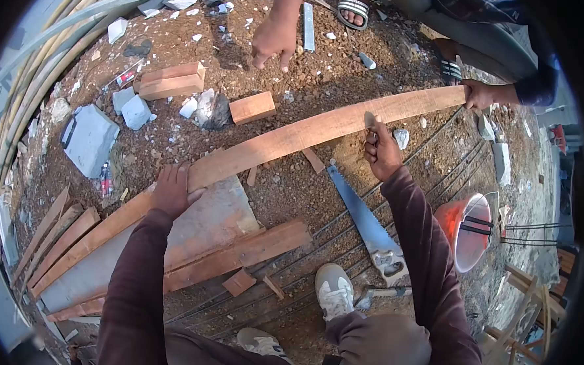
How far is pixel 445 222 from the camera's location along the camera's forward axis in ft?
1.548

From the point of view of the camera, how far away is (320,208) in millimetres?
537

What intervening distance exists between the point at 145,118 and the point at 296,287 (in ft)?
2.225

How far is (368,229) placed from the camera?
534 millimetres

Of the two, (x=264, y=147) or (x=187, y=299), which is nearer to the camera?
(x=264, y=147)

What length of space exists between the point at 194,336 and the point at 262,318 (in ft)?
0.855

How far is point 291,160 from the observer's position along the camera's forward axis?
0.525m

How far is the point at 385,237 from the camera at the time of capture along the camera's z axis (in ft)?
1.761

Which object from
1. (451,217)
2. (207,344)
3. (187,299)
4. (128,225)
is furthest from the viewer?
(187,299)

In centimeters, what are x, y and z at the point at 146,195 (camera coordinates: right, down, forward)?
(-34.9, 2.5, 39.6)

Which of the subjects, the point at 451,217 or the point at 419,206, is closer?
the point at 419,206

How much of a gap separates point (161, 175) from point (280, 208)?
309 mm

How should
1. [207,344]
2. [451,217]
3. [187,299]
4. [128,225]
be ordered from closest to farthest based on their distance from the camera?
[207,344] → [128,225] → [451,217] → [187,299]

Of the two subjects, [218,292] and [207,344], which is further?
[218,292]

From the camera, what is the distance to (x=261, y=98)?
0.476 metres

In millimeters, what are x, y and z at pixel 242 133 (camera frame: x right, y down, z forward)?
(-130, -132, 518)

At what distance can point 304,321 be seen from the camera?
1.739 feet

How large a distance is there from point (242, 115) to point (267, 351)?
0.675 metres

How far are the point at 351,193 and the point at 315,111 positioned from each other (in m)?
0.247

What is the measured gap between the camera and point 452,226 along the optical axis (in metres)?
0.440

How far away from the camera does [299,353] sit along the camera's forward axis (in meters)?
0.529

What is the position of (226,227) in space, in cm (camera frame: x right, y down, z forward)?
(-17.1, 11.7, 50.5)

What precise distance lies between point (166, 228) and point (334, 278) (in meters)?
0.432
